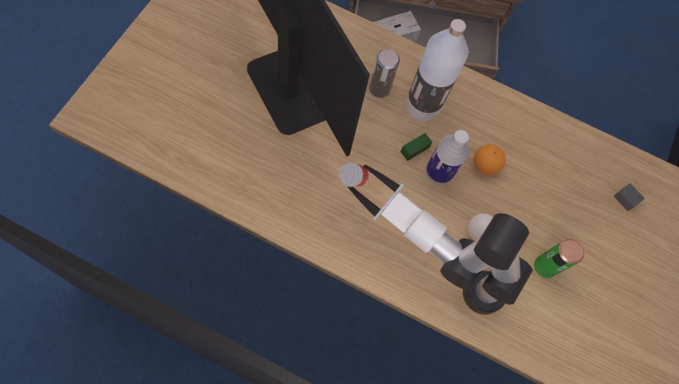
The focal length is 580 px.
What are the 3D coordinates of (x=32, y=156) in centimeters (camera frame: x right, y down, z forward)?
(-108.0, -12.5, 205.6)

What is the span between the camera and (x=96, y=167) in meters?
2.062

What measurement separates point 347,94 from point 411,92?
0.334 m

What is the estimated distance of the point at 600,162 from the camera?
141.6 cm

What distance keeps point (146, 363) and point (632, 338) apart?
1387 millimetres

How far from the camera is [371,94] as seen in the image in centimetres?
142.3

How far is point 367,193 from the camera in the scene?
1.333 metres

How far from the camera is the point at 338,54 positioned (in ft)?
3.366

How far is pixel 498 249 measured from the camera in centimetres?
98.2

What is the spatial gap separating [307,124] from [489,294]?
1.848 feet

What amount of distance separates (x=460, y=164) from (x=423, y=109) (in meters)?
0.183

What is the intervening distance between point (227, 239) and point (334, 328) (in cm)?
47.5

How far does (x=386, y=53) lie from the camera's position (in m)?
1.316

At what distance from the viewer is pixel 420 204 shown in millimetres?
1334

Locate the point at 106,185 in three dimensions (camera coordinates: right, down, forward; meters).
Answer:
(-0.815, -0.024, 2.042)

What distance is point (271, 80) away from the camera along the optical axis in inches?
55.37

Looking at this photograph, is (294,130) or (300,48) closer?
(300,48)

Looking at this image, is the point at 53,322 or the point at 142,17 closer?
the point at 142,17

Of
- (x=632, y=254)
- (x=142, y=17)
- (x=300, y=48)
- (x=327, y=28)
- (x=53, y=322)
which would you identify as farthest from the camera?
(x=53, y=322)

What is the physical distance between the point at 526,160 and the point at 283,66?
617 mm

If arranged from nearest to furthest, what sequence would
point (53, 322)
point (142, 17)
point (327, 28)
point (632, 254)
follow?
point (327, 28), point (632, 254), point (142, 17), point (53, 322)

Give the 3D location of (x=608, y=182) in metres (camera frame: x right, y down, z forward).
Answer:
(0.645, -0.024, 1.399)

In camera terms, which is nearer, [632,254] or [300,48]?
[300,48]
